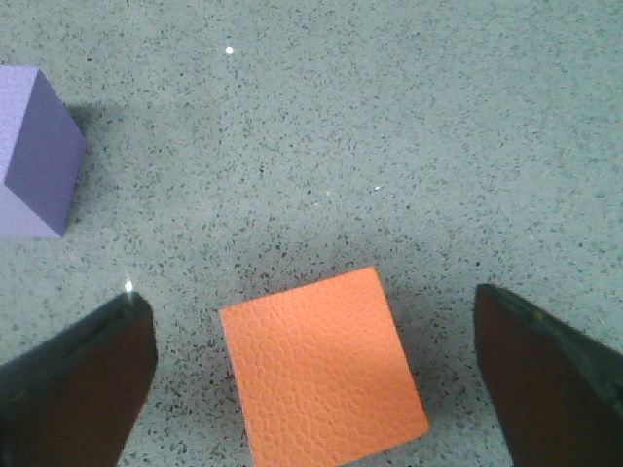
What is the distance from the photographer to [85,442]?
0.077 meters

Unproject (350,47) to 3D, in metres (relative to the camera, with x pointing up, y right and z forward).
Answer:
(0.104, 0.024, 0.304)

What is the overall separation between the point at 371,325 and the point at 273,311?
0.034 meters

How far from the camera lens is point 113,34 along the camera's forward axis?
298 mm

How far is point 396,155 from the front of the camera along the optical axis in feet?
0.891

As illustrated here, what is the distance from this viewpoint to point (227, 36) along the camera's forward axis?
0.993ft

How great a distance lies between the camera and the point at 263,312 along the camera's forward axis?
165mm

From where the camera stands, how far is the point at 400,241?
249 mm

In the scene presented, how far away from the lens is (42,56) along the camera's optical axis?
0.287 m

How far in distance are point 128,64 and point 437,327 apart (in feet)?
0.758

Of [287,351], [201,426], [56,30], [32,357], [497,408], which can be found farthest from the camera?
[56,30]

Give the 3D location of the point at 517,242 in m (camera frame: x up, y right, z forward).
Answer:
(-0.016, 0.108, 0.252)

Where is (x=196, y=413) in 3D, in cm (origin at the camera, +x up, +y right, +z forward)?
(-8.8, -5.1, 21.1)

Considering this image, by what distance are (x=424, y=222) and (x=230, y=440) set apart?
141 millimetres

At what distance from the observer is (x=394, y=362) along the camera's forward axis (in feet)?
0.528

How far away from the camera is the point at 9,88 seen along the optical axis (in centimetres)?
20.5

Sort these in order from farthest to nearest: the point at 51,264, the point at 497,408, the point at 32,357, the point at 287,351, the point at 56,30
1. the point at 56,30
2. the point at 51,264
3. the point at 287,351
4. the point at 497,408
5. the point at 32,357

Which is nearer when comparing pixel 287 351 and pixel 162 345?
pixel 287 351

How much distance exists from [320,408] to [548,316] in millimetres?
91

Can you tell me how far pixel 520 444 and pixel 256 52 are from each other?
0.865ft

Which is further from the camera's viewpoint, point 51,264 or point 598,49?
point 598,49

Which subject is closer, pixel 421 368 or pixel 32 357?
pixel 32 357

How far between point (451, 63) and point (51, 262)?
25.4 centimetres
